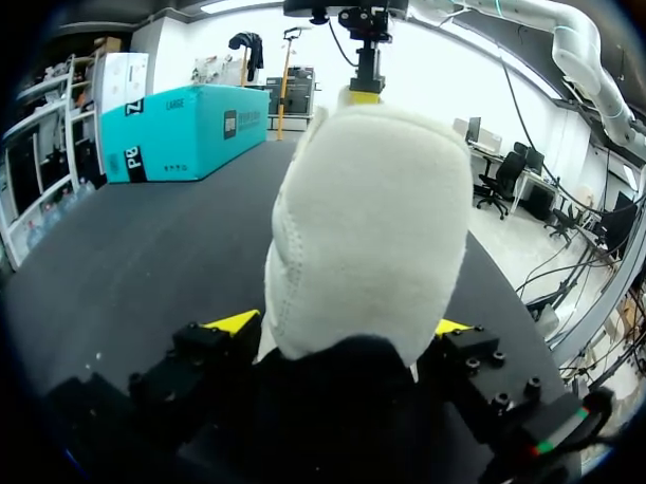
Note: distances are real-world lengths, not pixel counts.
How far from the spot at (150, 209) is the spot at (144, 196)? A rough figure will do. 66 mm
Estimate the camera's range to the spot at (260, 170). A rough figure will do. 368 mm
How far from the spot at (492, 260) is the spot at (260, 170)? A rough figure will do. 380 mm
